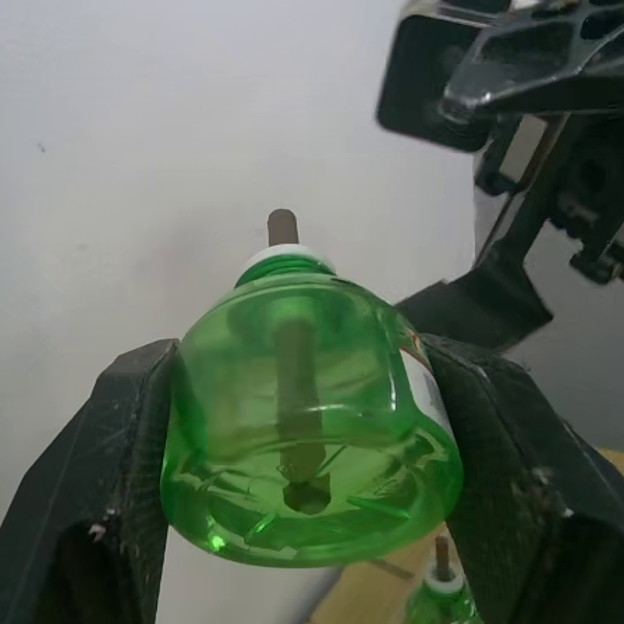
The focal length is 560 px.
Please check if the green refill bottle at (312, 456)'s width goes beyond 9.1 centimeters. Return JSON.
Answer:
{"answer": false}
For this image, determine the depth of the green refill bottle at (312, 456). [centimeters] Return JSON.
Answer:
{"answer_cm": 7.5}
